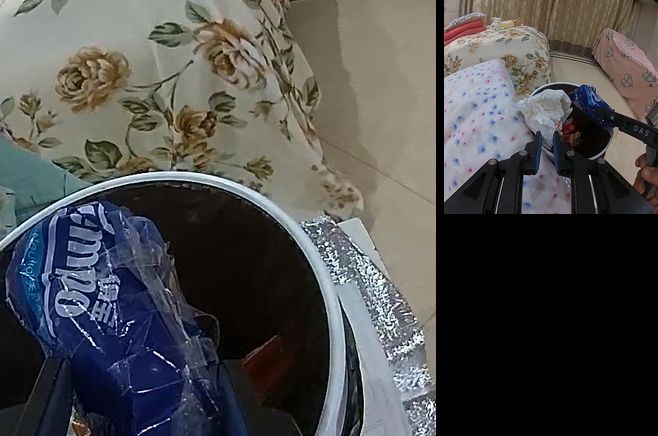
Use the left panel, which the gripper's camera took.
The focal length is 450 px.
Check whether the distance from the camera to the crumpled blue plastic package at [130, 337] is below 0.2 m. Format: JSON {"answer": true}
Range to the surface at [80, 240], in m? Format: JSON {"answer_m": 0.128}
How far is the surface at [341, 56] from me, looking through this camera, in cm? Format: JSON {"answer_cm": 112.2}
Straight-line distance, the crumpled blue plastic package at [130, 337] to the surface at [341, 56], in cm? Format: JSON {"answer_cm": 116.8}
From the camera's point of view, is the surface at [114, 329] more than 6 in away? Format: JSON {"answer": false}
